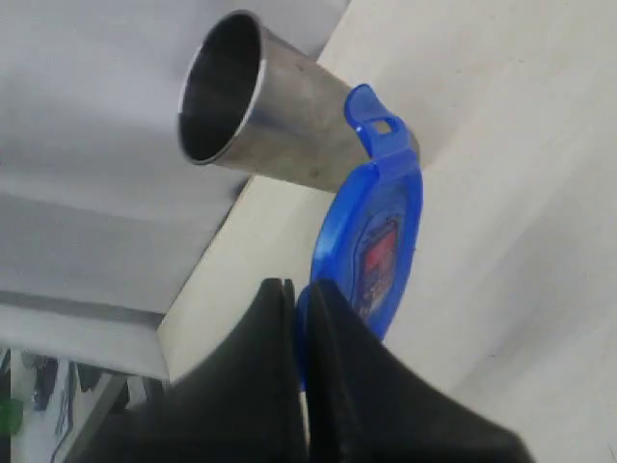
<question>Depth reading at point 215,292? [millimeters]</question>
<answer>516 mm.</answer>
<question>I need to know if point 435,100 is closer than 100 mm to the camera. Answer yes or no.</question>
<answer>No.</answer>
<question>depth check: point 246,138 beyond point 460,45? Answer yes or no.</question>
<answer>No.</answer>
<question>I want to know how far the grey steel cup near 270,125 is from the camera. [millimeters]</question>
<answer>251 mm.</answer>
<question>Point 602,316 or point 344,25: which one is nearer the camera?</question>
<answer>Point 602,316.</answer>
<question>Estimate the distance between the camera and point 244,140. [millimeters]</question>
<answer>249 mm.</answer>
<question>distance between the grey steel cup near 270,125 and point 344,25? [millimeters]</question>
<answer>236 mm.</answer>
